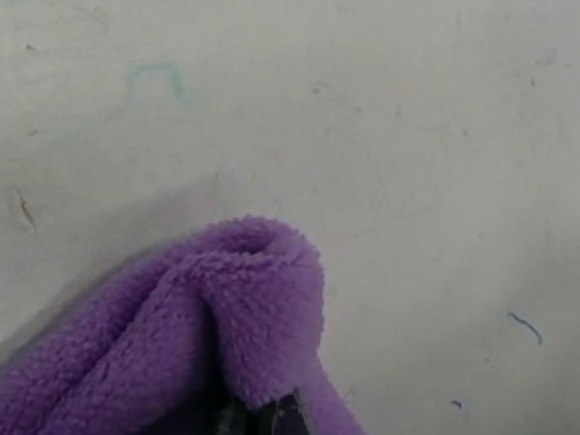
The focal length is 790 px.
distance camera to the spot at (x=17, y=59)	5.1 inches
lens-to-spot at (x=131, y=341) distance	5.0 inches
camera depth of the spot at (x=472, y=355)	8.7 inches
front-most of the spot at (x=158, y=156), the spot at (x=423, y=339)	The spot at (x=158, y=156)
